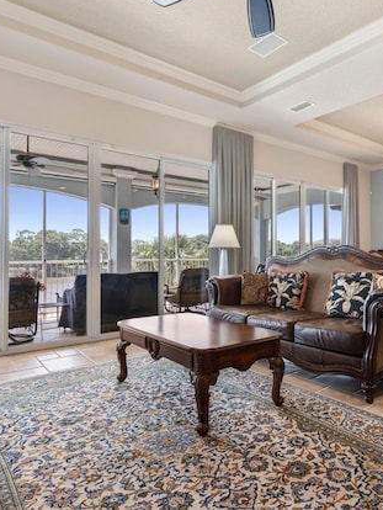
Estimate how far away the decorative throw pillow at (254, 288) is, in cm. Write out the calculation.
Endpoints: (254, 272), (254, 305)
True span ≈ 34.3 cm
Apparent span = 305 − 272 = 33 px
Focal length ≈ 380 px
Depth = focal length × true span ÷ apparent span = 380 × 34.3 ÷ 33 = 395.0 cm
